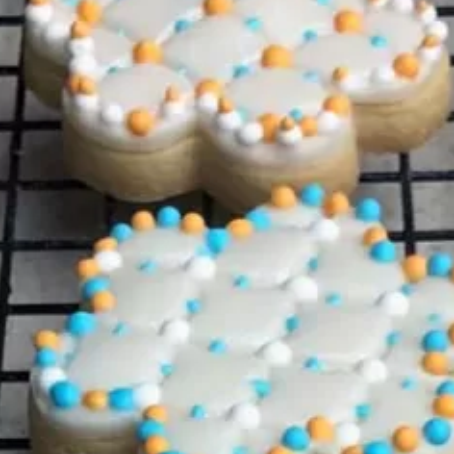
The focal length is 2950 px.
Less than 20 cm from the camera: is that where the spot at (433, 210) is? Answer yes or no.
no
How far into the scene is the sugar cookie @ (233, 54), counting from the camera (centimeters)? Leave out the unit.
49.2
How much is the distance from the spot at (266, 391) to the sugar cookie @ (233, 54) (centimeters)? Leave out the unit.
6.7
